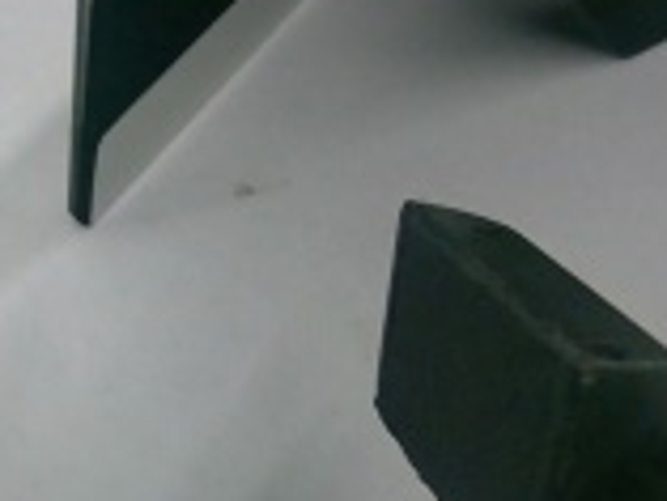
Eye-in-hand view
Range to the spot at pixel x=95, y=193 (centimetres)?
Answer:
approx. 17.8 centimetres
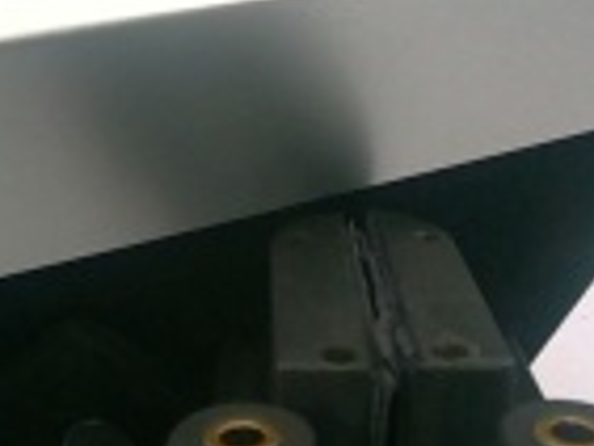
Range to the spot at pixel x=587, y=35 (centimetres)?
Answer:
approx. 11.6 centimetres
